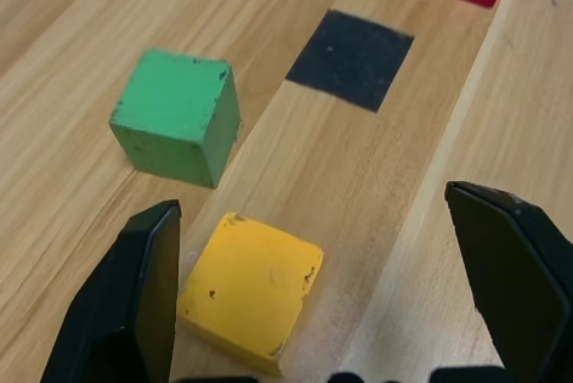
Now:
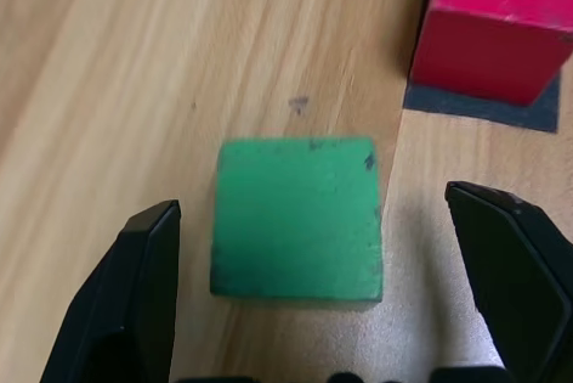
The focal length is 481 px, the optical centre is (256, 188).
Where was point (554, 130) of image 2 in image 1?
[379, 108]
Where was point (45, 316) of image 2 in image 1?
[16, 154]
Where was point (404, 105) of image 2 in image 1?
[287, 75]
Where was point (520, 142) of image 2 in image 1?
[354, 111]
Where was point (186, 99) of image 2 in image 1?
[150, 47]
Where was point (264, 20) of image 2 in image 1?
[216, 10]
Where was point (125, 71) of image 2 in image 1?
[116, 23]
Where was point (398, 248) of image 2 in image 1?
[253, 157]
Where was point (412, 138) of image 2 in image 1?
[285, 95]
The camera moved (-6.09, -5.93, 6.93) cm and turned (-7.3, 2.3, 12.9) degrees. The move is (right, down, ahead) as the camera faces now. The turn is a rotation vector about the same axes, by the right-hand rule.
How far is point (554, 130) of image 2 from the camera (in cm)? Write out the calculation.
In image 1: (379, 108)
Lens distortion: small
Without the rotation = (379, 108) rotated by (7.3, -2.3, -12.9) degrees = (334, 21)
Disparity in x = 334 - 554 = -220 px
Pixels from centre = 334 - 256 = 78 px
Depth = (focal length × move right - pixels from centre × move ahead) / disparity = (481 × (-6.09) - 78 × 6.93) / (-220) = (-2929.29 - 540.54) / (-220) = -3469.83 / (-220) = 15.8 cm
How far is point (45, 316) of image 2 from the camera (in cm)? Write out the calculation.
In image 1: (16, 154)
Lens distortion: small
Without the rotation = (16, 154) rotated by (7.3, -2.3, -12.9) degrees = (-20, 150)
Disparity in y = 150 - 316 = -166 px
Pixels from centre = 150 - 188 = -38 px
Depth = (focal length × move down - pixels from centre × move ahead) / disparity = (481 × (-5.93) - (-38) × 6.93) / (-166) = (-2852.33 - (-263.34)) / (-166) = -2588.99 / (-166) = 15.6 cm
